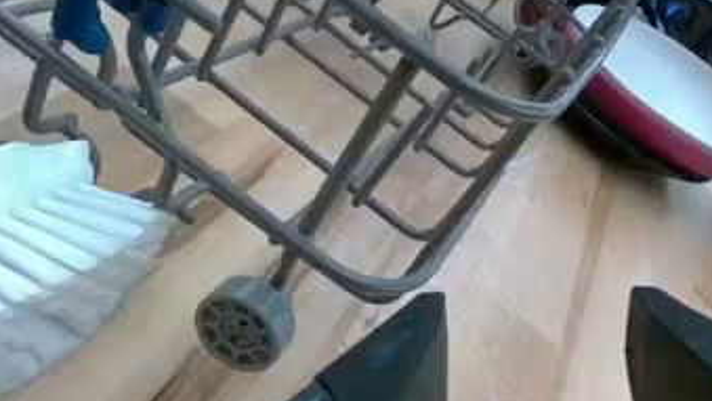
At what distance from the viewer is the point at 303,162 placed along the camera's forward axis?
11.72 inches

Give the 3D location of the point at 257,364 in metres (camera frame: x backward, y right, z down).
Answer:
(-0.193, -0.026, 0.045)

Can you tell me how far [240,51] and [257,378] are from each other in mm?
155

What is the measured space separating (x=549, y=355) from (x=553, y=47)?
10.08 inches

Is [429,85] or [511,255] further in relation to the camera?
[429,85]

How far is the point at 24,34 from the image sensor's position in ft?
0.610

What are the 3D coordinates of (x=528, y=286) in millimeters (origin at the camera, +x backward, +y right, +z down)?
(-322, 84, 42)

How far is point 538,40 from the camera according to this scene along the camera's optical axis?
0.467 meters

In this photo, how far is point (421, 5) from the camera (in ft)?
1.551

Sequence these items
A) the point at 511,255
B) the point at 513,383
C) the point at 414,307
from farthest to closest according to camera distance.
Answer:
the point at 511,255 > the point at 513,383 > the point at 414,307

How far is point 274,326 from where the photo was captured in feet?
0.597

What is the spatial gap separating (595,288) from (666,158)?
6.03 inches

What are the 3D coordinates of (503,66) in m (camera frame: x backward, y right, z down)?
(-0.475, 0.105, -0.095)

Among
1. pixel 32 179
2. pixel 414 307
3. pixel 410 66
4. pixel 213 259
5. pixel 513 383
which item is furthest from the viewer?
pixel 513 383

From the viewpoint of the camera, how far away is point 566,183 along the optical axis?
415 millimetres

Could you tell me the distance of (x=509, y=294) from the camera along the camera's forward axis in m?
0.310

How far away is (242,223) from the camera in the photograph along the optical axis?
257 millimetres

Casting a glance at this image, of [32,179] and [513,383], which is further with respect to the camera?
[513,383]

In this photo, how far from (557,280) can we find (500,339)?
7.0cm

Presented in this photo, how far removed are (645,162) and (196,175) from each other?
38.0cm

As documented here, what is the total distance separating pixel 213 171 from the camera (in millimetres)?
185

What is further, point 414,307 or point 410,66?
point 410,66

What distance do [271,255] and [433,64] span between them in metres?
0.136
